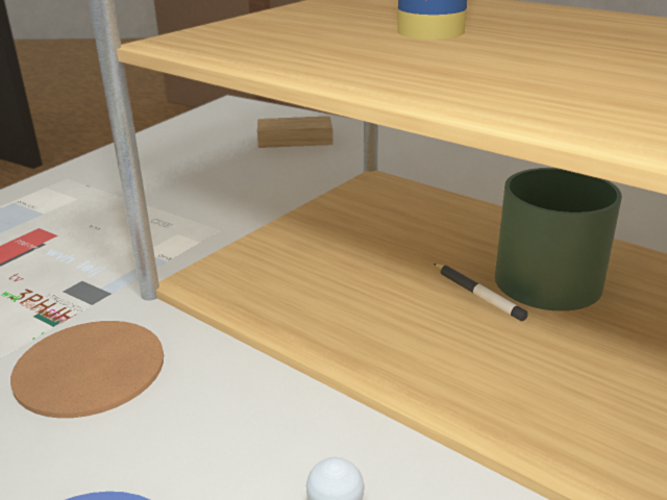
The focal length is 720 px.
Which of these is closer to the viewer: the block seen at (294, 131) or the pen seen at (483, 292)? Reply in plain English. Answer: Depth-wise, of the block seen at (294, 131) and the pen seen at (483, 292), the nearer is the pen.
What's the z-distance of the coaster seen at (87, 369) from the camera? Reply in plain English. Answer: The distance from the camera to the coaster seen at (87, 369) is 0.455 metres.
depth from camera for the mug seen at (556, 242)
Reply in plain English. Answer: From the viewpoint of this photo, the mug seen at (556, 242) is 0.473 metres away.
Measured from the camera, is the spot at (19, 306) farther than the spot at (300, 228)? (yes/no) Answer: No
